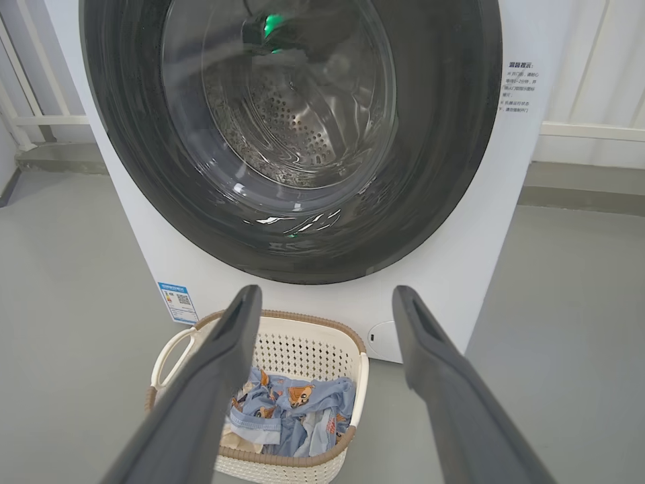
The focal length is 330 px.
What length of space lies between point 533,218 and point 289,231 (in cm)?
89.7

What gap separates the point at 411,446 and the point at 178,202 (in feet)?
1.596

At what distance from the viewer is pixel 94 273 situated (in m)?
0.845

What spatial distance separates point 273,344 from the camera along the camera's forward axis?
57.5 centimetres

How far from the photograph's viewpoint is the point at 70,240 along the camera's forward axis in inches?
38.85

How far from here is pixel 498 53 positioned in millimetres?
268

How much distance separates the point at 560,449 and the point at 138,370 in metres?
0.699

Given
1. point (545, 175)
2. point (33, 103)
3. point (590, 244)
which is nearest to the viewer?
point (590, 244)

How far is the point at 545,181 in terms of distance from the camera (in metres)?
1.058

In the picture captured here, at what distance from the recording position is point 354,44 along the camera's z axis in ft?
1.157

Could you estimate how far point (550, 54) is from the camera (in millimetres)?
297

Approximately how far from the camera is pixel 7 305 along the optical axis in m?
0.752

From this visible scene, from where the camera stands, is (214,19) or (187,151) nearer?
(214,19)

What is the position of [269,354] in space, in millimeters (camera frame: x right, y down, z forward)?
(-97, 203, 597)

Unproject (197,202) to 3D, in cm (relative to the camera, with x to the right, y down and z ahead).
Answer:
(-17.5, -5.5, 46.0)

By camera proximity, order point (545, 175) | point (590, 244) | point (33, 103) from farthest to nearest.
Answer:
point (33, 103)
point (545, 175)
point (590, 244)

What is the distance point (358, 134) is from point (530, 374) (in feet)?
1.664

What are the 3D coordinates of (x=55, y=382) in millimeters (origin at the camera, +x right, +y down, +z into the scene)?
(-490, 257, 583)

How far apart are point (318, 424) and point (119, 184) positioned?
0.466 metres

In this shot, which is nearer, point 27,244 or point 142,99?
point 142,99

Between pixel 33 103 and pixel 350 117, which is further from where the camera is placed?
pixel 33 103

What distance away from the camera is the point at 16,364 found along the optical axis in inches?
24.16

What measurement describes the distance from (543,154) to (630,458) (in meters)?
0.974
